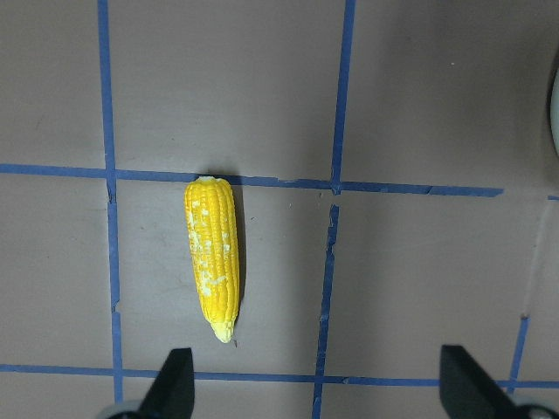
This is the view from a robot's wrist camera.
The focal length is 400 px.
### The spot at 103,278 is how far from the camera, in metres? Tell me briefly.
In camera coordinates, the spot at 103,278 has a depth of 0.458 metres.

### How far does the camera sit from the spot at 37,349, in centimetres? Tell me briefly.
The range from the camera to the spot at 37,349 is 47.5 centimetres.

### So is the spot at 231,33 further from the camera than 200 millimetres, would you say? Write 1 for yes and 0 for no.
1

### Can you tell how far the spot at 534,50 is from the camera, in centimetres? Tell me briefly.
The range from the camera to the spot at 534,50 is 41.2 centimetres.

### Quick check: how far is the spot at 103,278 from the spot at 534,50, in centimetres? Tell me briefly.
Taking depth into account, the spot at 103,278 and the spot at 534,50 are 52.1 centimetres apart.

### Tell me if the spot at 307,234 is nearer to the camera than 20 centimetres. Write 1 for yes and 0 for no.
0

